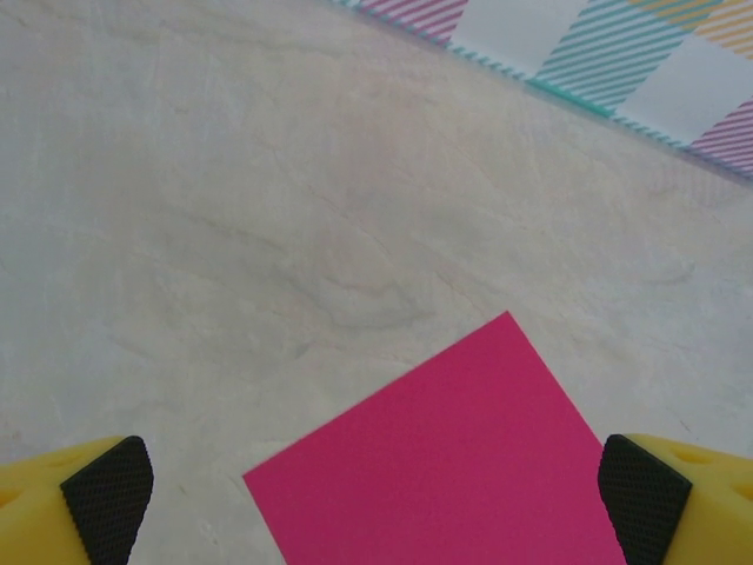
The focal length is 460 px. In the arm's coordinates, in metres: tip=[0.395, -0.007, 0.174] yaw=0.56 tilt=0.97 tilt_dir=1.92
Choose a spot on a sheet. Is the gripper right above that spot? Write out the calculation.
Sheet: pixel (447, 465)
Where the gripper would land: (280, 497)
Offset right in the picture: about 0.090 m
Offset up in the picture: about 0.017 m
Picture right, in the arm's axes = (cos(yaw), sin(yaw)) = (cos(0.56), sin(0.56)) = (0.847, 0.531)
Picture up, in the arm's axes = (-sin(yaw), cos(yaw)) = (-0.531, 0.847)
Move = offset right * picture right + offset up * picture up = 0.090 * (0.847, 0.531) + 0.017 * (-0.531, 0.847) = (0.067, 0.062) m
New position = tip + move = (0.395, -0.007) + (0.067, 0.062) = (0.462, 0.055) m
Length of the move = sqrt(0.067^2 + 0.062^2) = 0.091 m
Lined up (within 0.02 m)? 0.091 >= 0.02, so no
